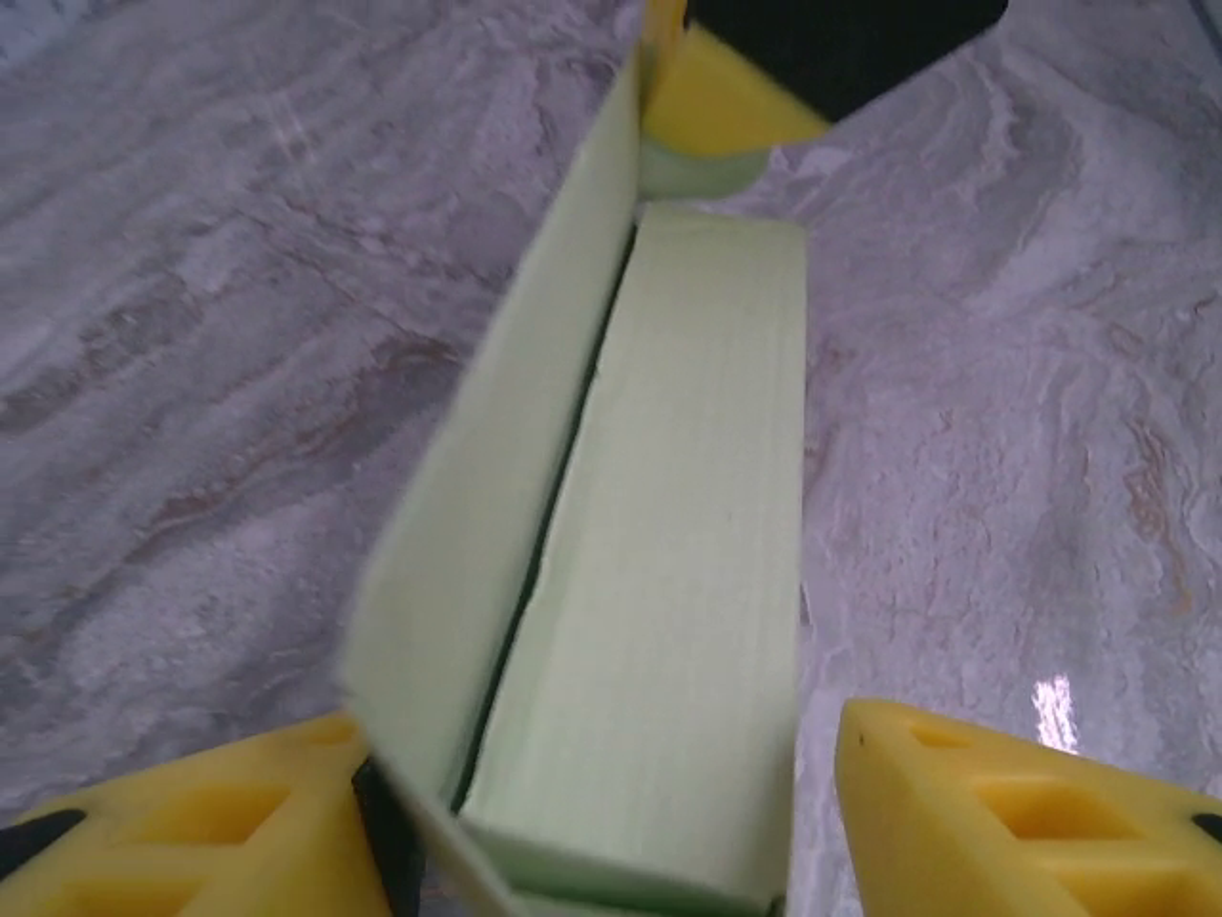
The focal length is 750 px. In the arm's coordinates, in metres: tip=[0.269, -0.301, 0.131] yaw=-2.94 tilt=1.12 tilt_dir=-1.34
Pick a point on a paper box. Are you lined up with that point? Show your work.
Paper box: at (669, 535)
Where the gripper would land if lowered straight down: (630, 741)
Gap right in the image ≈ 0.007 m
Gap up in the image ≈ 0.027 m
Image right, in the arm's axes = (cos(yaw), sin(yaw)) = (cos(-2.94), sin(-2.94)) = (-0.980, -0.200)
Image up, in the arm's axes = (-sin(yaw), cos(yaw)) = (0.200, -0.980)
Move = gap right × image right + gap up × image up = 0.007 × (-0.980, -0.200) + 0.027 × (0.200, -0.980) = (-0.001, -0.028) m
New position = tip + move = (0.269, -0.301) + (-0.001, -0.028) = (0.268, -0.329) m
Length of the move = √((-0.001)² + (-0.028)²) = 0.028 m
Lined up (within 0.02 m)? 0.028 ≥ 0.02, so no
